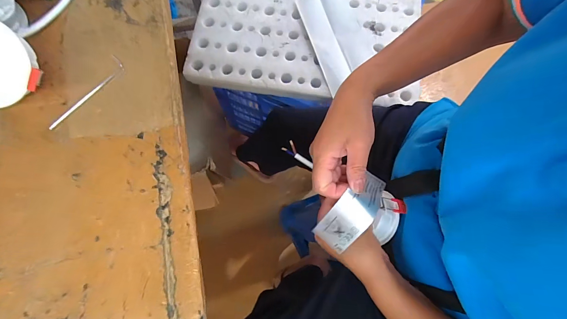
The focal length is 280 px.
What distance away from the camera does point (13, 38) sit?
0.739 feet

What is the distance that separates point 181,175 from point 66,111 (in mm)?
125

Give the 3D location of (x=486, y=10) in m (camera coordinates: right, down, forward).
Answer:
(0.211, -0.155, 0.287)

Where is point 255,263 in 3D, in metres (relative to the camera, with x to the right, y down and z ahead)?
(-0.094, 0.356, 0.941)

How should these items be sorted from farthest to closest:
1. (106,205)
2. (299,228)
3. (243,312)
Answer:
(243,312) → (299,228) → (106,205)

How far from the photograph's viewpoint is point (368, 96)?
0.284 metres

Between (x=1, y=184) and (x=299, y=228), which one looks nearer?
(x=1, y=184)

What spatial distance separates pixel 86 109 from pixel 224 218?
2.375ft

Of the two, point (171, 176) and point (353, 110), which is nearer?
point (171, 176)

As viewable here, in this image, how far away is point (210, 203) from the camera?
0.854 meters

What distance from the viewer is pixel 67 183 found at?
236mm

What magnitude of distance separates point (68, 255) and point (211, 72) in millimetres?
497

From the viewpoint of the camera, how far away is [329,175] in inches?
11.30

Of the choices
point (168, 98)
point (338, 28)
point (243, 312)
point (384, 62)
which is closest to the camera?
point (168, 98)

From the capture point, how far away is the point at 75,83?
0.258 meters

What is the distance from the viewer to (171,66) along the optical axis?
26.7 centimetres

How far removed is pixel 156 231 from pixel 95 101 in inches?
5.34

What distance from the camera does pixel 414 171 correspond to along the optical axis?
33.3cm

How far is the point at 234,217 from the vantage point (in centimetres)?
94.5

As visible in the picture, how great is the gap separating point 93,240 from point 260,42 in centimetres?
56.6

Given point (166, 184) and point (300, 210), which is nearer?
point (166, 184)

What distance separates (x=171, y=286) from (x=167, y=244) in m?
0.032

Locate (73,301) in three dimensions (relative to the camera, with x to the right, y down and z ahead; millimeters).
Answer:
(-157, 106, 206)
